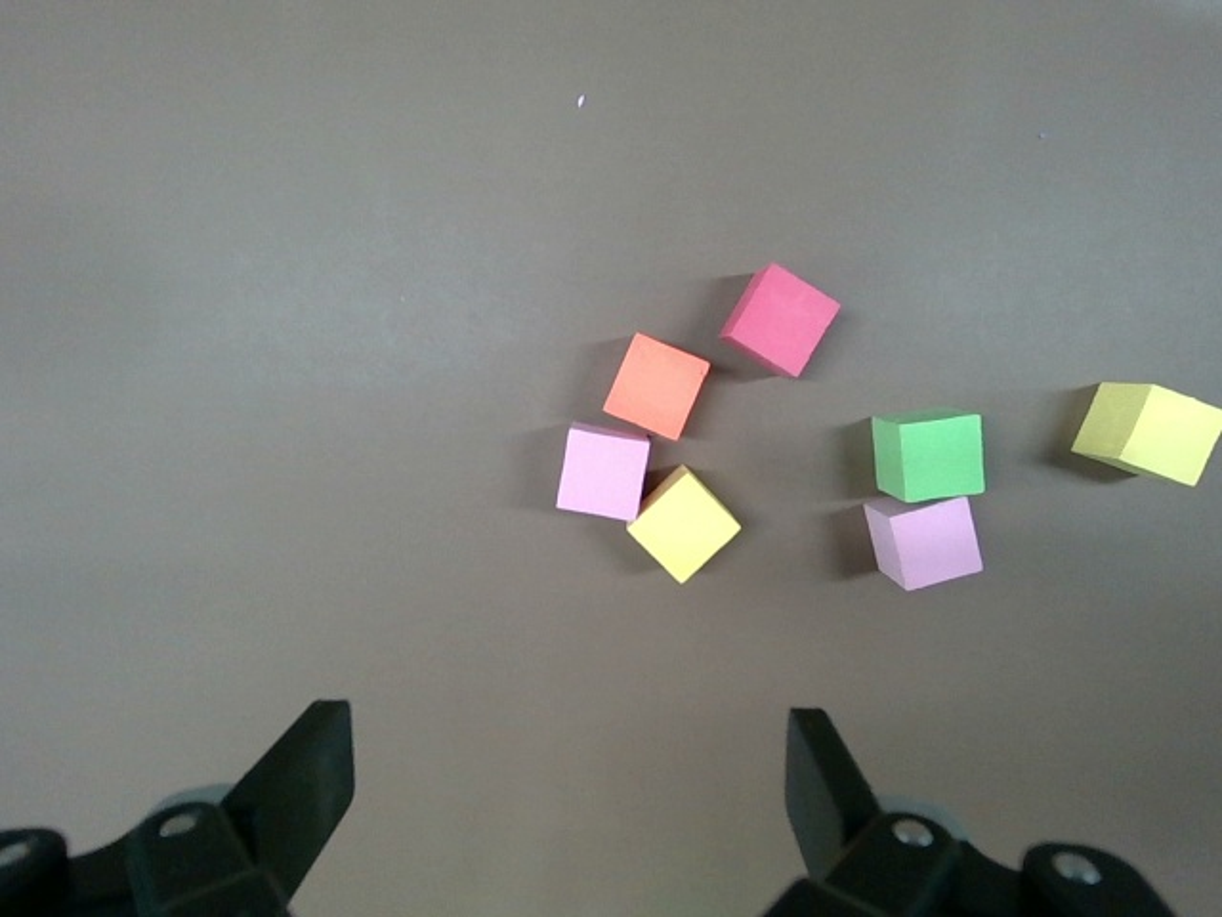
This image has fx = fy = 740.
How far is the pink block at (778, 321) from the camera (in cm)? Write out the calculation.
Physical span ≈ 6.4 cm
Endpoints: (756, 358), (804, 282)
Span in pixels = √((804 − 756)² + (358 − 282)²) = 90 px
Depth = focal length × physical span / span in pixels = 740 × 6.4 / 90 = 52.6 cm
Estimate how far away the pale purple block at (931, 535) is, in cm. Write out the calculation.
Physical span ≈ 7.3 cm
Endpoints: (875, 549), (972, 526)
Span in pixels = √((972 − 875)² + (549 − 526)²) = 100 px
Depth = focal length × physical span / span in pixels = 740 × 7.3 / 100 = 54.0 cm
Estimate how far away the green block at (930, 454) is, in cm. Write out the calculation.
Physical span ≈ 7.8 cm
Endpoints: (875, 460), (981, 450)
Span in pixels = √((981 − 875)² + (460 − 450)²) = 106 px
Depth = focal length × physical span / span in pixels = 740 × 7.8 / 106 = 54.5 cm
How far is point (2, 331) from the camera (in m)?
0.595
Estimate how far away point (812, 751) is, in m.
0.130
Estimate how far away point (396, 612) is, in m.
0.625
